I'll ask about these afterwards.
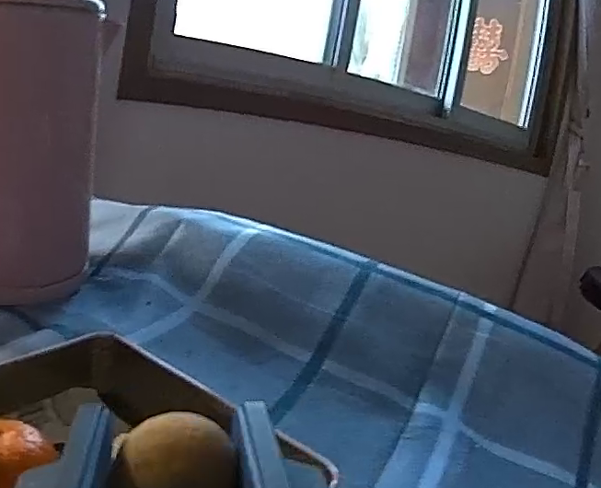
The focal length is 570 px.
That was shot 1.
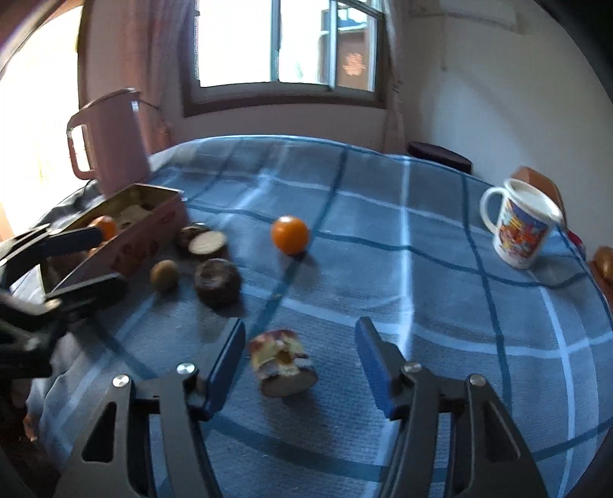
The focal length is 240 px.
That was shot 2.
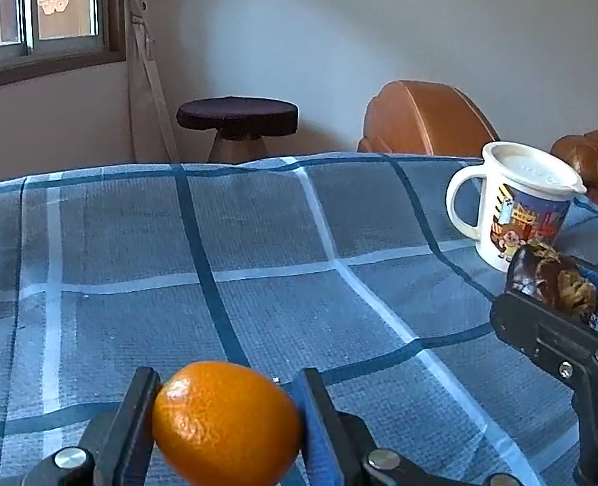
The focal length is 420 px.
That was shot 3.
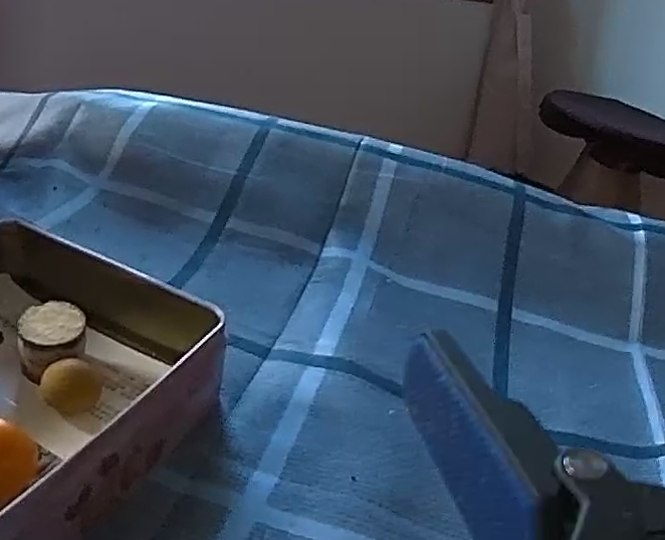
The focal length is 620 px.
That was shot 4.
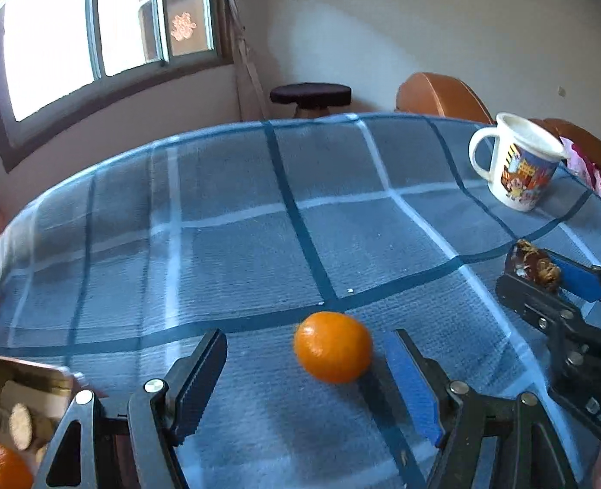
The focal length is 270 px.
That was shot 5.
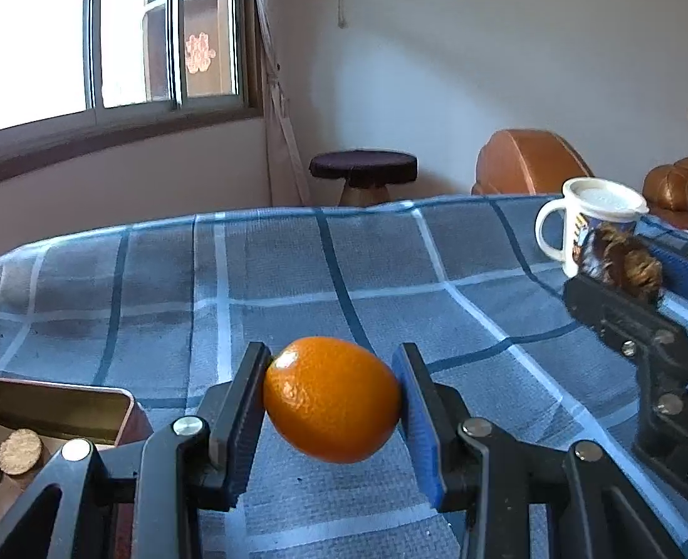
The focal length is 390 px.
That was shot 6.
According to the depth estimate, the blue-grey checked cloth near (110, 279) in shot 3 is 26.0 centimetres from the camera.
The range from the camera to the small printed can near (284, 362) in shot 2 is 11.3 centimetres.
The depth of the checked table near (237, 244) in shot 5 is 20.1 centimetres.
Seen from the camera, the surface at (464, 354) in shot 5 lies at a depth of 12.7 centimetres.
